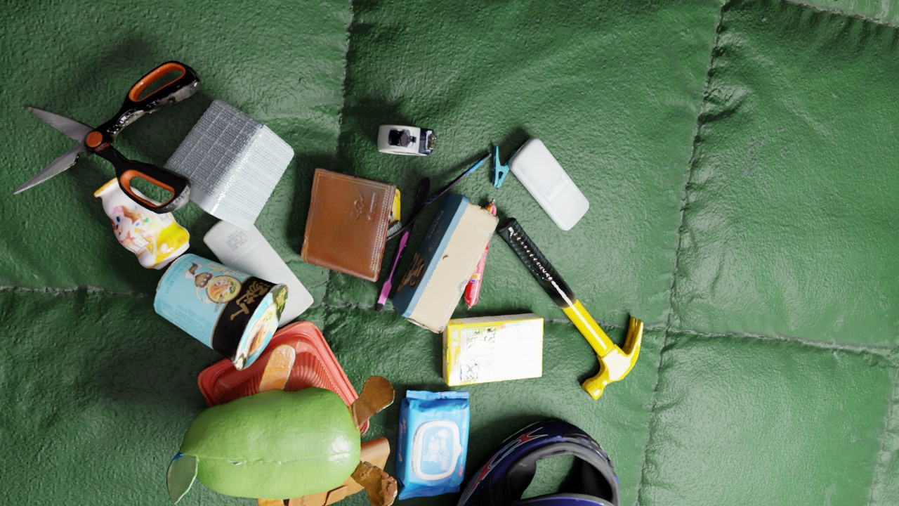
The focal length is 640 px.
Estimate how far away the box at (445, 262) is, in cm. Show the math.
Endpoints: (474, 204), (413, 324)
Real size ≈ 17.2 cm
Size in pixels = √((474 − 413)² + (324 − 204)²) = 135 px
Depth = focal length × real size / size in pixels = 640 × 17.2 / 135 = 81.5 cm
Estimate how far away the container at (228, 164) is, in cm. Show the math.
Endpoints: (182, 140), (272, 193)
Real size ≈ 11.7 cm
Size in pixels = √((272 − 182)² + (193 − 140)²) = 104 px
Depth = focal length × real size / size in pixels = 640 × 11.7 / 104 = 72.0 cm
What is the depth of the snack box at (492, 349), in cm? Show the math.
Endpoints: (442, 353), (542, 345)
Real size ≈ 13.9 cm
Size in pixels = √((542 − 442)² + (353 − 345)²) = 100 px
Depth = focal length × real size / size in pixels = 640 × 13.9 / 100 = 89.0 cm
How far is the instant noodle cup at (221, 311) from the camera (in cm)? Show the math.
Endpoints: (156, 288), (276, 330)
Real size ≈ 14.6 cm
Size in pixels = √((276 − 156)² + (330 − 288)²) = 127 px
Depth = focal length × real size / size in pixels = 640 × 14.6 / 127 = 73.6 cm
